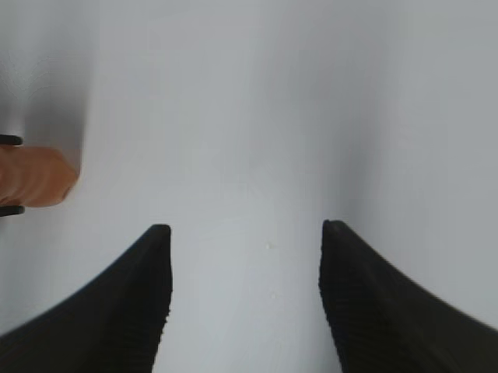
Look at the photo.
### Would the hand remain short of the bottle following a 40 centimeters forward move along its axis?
no

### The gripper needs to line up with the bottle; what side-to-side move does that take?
19.0 centimeters to the left

